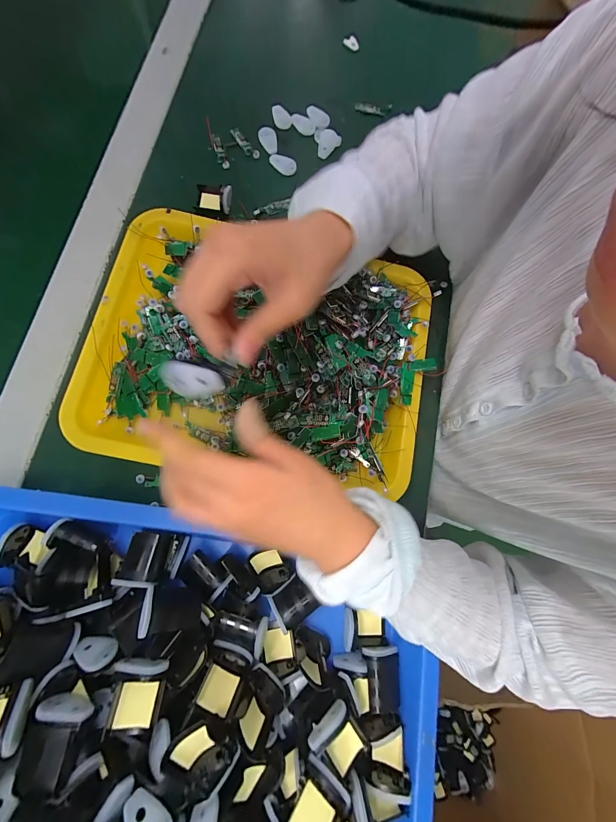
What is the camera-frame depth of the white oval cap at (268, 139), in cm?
37.5
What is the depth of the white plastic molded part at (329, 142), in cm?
38.9
